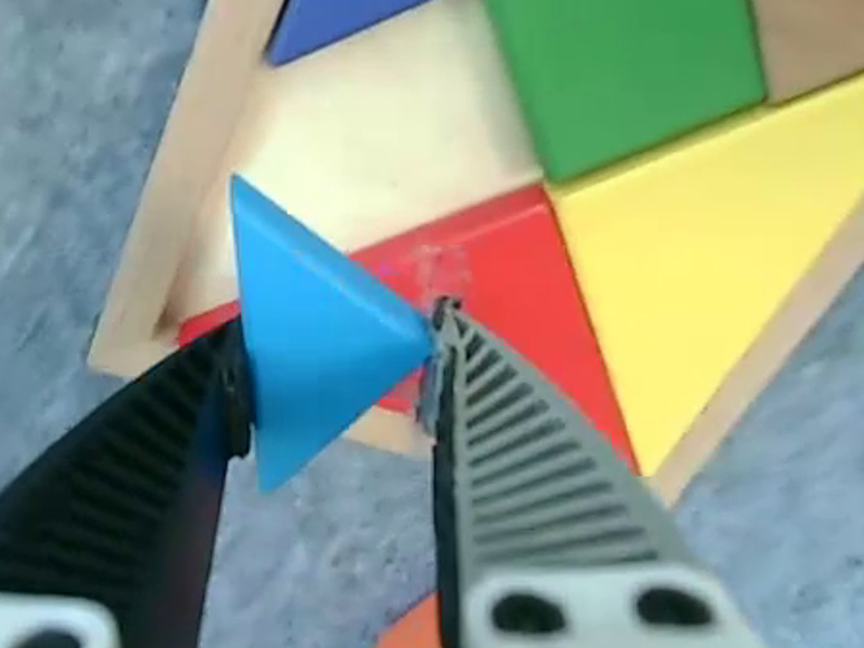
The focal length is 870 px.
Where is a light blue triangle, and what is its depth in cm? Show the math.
Position in the image: (313, 328)
Endpoints: (242, 334), (418, 313)
Apparent size = √((418 - 242)² + (334 - 313)²) = 177 px
True size ≈ 2.4 cm
Depth = focal length · true size / apparent size = 870 · 2.4 / 177 = 11.8 cm
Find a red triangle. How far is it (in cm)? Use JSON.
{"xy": [519, 301], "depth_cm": 15.1}
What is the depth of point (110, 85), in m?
0.141
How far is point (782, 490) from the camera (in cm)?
18.7
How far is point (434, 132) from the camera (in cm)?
14.4
